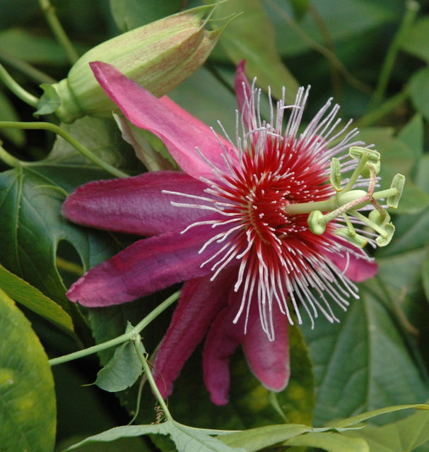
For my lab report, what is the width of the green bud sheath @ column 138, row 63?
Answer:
I'd say 17 millimeters.
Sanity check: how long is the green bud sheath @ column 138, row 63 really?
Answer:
That's around 48 millimeters.
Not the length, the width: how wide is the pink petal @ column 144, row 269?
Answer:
Around 12 millimeters, I'd say.
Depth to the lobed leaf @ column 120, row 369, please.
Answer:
The lobed leaf @ column 120, row 369 sits about 209 millimeters away.
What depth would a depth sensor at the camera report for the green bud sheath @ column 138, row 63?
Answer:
221 millimeters, roughly.
